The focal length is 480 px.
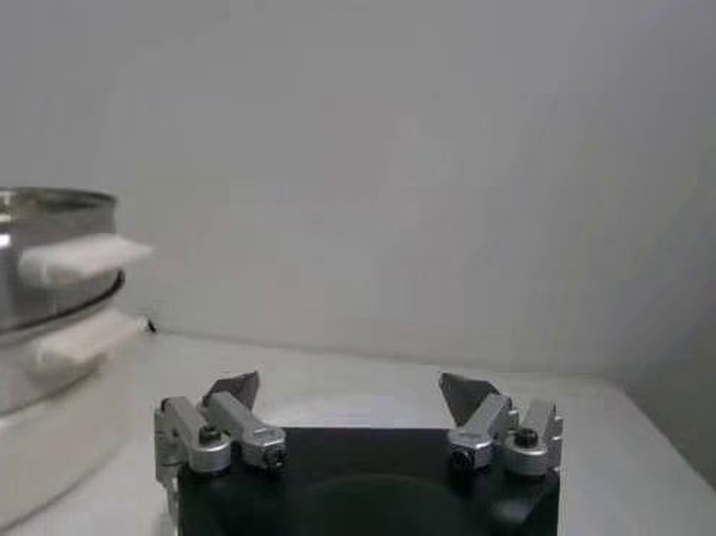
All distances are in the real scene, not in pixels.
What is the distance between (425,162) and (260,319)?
308mm

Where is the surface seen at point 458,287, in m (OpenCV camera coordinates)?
(0.128, 0.025, 0.623)

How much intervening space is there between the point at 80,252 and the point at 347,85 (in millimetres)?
392

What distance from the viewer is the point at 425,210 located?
1.989 ft

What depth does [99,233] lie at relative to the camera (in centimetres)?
34.9

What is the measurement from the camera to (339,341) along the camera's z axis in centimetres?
65.8

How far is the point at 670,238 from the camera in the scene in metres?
0.58

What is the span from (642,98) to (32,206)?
66.6cm

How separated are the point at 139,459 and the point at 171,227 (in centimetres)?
34.5

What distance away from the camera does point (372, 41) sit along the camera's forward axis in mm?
568

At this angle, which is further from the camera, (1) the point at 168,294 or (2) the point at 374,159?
(1) the point at 168,294

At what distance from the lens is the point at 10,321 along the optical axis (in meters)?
0.28

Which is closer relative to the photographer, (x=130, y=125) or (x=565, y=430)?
(x=565, y=430)

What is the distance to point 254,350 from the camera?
0.64 metres

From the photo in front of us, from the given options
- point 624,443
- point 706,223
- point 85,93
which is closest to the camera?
point 624,443

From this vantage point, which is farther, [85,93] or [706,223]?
[85,93]

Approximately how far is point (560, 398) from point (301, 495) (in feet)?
1.67

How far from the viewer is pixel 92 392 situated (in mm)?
359

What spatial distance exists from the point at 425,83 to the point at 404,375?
13.96 inches

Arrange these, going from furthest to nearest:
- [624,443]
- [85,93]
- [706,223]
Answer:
1. [85,93]
2. [706,223]
3. [624,443]

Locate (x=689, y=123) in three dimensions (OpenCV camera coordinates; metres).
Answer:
(0.368, -0.162, 0.552)

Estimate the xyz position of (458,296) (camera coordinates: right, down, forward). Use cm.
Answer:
(12.9, 3.7, 62.6)

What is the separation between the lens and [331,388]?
553 millimetres
